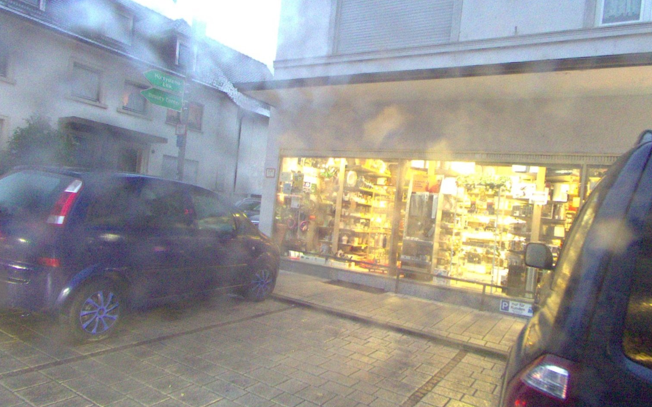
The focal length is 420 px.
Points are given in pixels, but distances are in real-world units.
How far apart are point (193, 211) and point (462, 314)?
170 inches

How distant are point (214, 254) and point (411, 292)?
3.90m

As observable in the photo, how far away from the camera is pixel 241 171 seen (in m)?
21.8

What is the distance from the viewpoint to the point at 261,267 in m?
6.20

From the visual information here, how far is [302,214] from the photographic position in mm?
9889

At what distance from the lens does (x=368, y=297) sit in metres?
7.09

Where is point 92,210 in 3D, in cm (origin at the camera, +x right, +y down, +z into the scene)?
(-218, 7, 405)

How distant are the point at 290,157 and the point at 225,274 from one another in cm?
437

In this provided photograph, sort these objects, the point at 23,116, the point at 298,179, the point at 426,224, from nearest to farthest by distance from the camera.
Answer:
the point at 426,224 < the point at 298,179 < the point at 23,116

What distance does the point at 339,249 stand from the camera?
9.42 meters

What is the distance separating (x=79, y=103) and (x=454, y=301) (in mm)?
16170

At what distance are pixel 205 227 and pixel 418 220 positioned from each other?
4411mm

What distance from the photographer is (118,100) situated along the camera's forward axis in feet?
59.5

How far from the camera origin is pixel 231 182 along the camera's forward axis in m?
21.4

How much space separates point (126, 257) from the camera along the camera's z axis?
4177mm

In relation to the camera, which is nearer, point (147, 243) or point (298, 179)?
point (147, 243)

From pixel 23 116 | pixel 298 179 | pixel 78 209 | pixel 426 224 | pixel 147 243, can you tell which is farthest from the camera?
pixel 23 116

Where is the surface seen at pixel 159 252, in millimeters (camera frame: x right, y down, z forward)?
(-1747, 499, 4513)

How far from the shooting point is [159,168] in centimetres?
1974

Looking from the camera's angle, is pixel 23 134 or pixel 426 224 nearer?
pixel 426 224

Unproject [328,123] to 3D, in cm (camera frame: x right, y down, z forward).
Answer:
(6, -161, 896)

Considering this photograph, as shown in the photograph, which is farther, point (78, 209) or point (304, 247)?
point (304, 247)

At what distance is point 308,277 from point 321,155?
2465 mm
